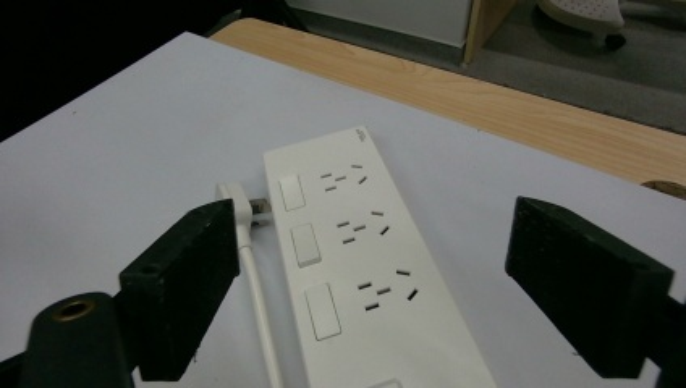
dist the surface at (468, 41) to the white plug seen at (243, 202): 1.362 m.
the white plug seen at (243, 202) camera range: 0.236 m.
the surface at (630, 304) to the surface at (65, 209) straight line: 0.367 m.
